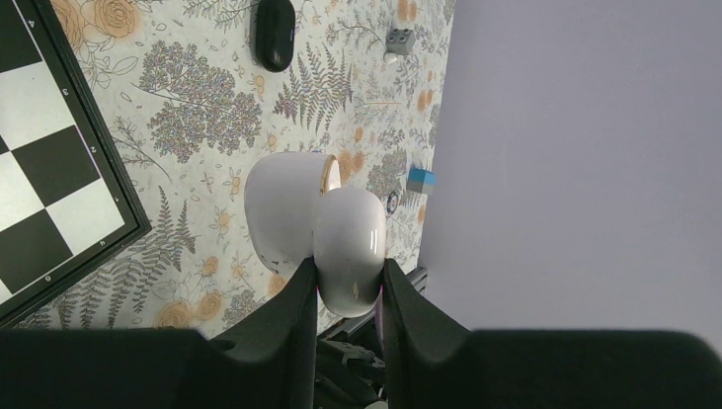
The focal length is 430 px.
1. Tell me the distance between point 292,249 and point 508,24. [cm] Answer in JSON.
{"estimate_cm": 85.1}
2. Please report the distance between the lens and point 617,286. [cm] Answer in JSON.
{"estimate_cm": 81.8}
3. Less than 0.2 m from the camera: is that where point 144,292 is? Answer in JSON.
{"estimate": false}
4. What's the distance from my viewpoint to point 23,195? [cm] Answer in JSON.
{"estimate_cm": 22.3}
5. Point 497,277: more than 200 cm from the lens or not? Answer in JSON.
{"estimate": false}
